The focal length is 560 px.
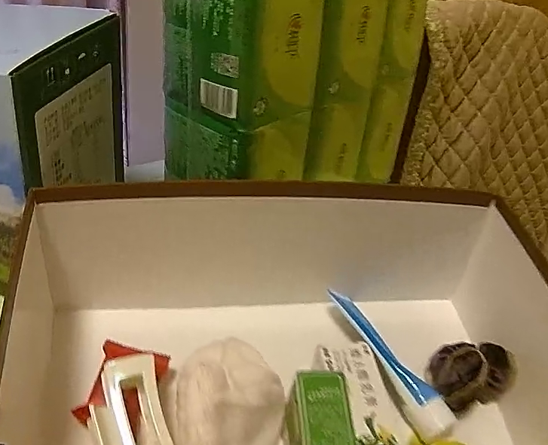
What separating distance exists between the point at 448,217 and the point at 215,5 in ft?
0.748

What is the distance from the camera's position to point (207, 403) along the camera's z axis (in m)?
0.289

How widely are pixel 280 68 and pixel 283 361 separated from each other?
0.212 m

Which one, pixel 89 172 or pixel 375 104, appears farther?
pixel 375 104

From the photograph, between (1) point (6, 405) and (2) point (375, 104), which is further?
(2) point (375, 104)

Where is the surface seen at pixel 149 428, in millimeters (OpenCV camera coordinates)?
(-72, 120, 309)

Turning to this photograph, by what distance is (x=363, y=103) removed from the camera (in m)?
0.497

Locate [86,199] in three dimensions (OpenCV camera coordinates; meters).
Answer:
(-0.121, -0.017, 0.353)

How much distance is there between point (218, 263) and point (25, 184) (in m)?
0.149

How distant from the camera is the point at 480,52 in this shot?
0.649 m

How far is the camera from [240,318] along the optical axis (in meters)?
0.432

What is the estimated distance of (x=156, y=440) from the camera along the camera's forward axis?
0.304 m

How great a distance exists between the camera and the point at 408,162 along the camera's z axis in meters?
0.672

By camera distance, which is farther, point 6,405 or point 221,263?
point 221,263

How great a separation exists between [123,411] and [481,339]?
11.34 inches

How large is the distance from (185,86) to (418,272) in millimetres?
235

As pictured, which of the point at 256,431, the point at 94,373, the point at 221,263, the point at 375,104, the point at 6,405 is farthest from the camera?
the point at 375,104

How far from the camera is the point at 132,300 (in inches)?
16.35

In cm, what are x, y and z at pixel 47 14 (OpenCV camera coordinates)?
(-15.7, -15.8, 36.9)

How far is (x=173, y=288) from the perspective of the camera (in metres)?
0.415

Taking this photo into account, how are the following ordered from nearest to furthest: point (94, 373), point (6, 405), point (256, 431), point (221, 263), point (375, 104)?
point (6, 405) → point (256, 431) → point (94, 373) → point (221, 263) → point (375, 104)

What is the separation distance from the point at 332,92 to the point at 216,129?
0.108 meters

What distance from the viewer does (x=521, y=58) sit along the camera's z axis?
689 mm
